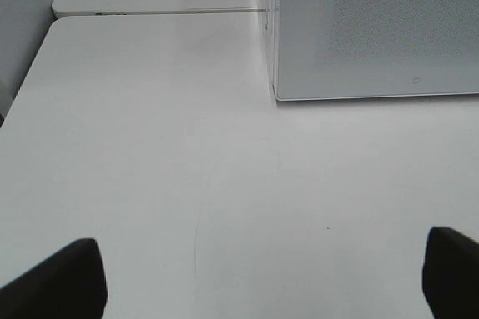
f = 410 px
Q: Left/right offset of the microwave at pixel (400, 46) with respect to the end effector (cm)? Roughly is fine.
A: right by 16
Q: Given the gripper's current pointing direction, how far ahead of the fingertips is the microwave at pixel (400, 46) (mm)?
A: 398
